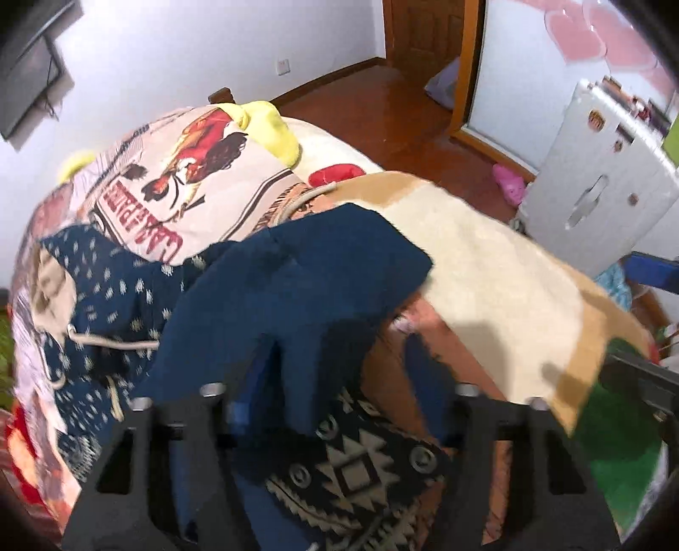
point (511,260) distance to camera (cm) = 16
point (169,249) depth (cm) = 21
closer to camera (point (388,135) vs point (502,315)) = point (502,315)
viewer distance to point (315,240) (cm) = 13
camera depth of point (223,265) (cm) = 13
